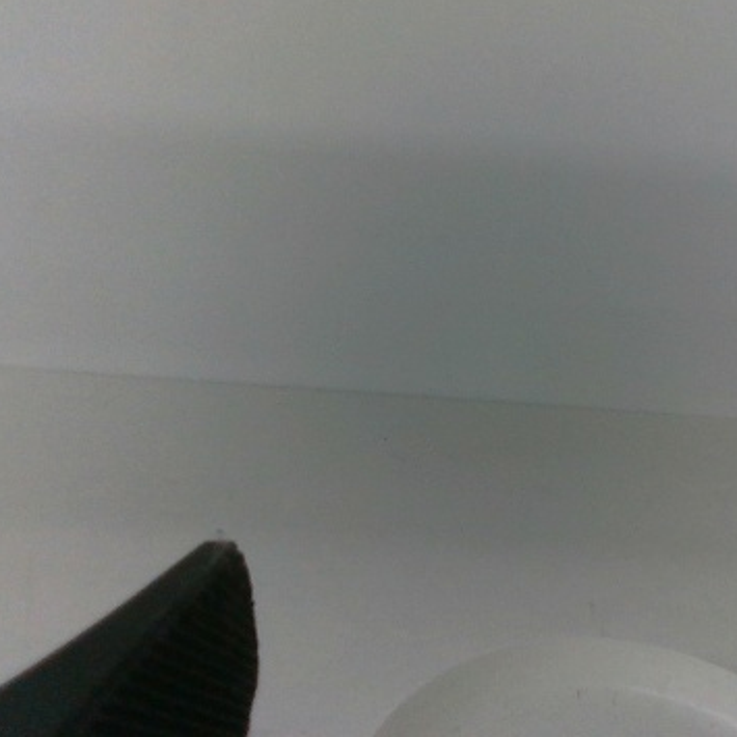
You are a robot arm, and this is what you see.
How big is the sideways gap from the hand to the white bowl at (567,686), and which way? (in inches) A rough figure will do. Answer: 1 in right, approximately.
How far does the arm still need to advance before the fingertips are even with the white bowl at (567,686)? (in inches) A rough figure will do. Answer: Something like 9 in.
